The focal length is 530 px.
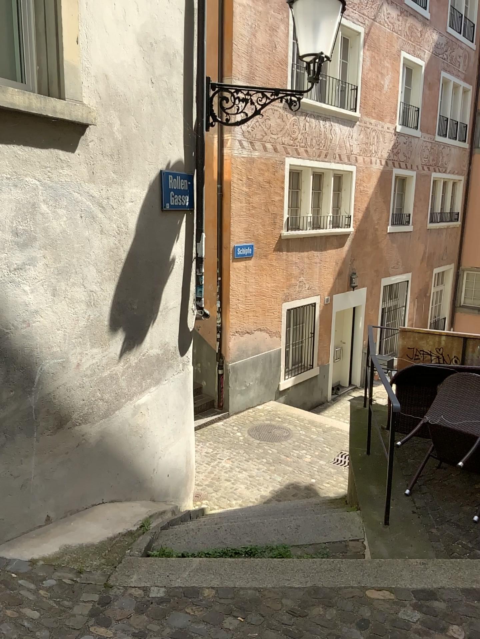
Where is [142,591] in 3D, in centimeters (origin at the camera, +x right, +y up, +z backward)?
(-51, -142, -276)

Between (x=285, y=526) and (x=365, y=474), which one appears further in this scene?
(x=365, y=474)

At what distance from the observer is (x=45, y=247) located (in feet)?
10.0

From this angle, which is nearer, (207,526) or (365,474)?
(207,526)

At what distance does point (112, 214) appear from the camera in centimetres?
361

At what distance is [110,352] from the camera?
3.79 metres

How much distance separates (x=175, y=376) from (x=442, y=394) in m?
2.22

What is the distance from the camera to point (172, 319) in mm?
4566

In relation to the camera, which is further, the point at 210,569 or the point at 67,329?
the point at 67,329

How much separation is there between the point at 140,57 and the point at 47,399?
2391 mm

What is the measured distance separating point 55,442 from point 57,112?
6.47 feet

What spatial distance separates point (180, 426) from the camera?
4.84 m

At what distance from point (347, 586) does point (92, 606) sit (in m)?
1.32

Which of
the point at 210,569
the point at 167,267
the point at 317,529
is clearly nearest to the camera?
the point at 210,569

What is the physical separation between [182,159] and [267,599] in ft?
10.6

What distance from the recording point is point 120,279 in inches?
150

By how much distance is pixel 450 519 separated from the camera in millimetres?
3662

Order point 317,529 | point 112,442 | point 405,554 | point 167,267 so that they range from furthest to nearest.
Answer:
point 167,267 → point 112,442 → point 317,529 → point 405,554

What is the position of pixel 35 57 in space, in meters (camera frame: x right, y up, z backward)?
(-1.17, 1.48, -3.02)

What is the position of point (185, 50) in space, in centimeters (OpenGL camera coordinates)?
(-46, 219, -435)

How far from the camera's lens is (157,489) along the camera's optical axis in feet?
14.8

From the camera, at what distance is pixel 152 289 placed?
13.7 ft

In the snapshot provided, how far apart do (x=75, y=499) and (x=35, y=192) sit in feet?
6.68
